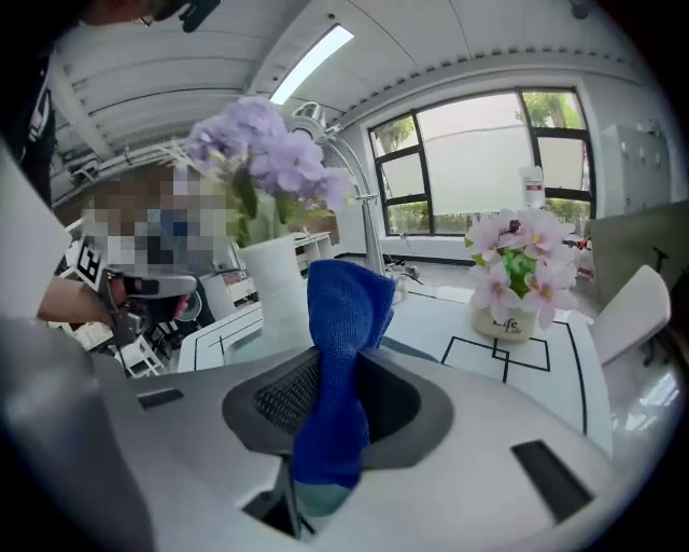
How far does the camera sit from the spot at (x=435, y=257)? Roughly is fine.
1.5 m
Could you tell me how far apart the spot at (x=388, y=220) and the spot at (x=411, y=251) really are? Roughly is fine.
0.5 m
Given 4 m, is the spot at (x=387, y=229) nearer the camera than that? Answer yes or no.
Yes
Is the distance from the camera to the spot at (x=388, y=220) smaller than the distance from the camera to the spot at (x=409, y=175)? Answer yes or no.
No
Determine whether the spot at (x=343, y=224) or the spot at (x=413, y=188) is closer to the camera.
The spot at (x=413, y=188)
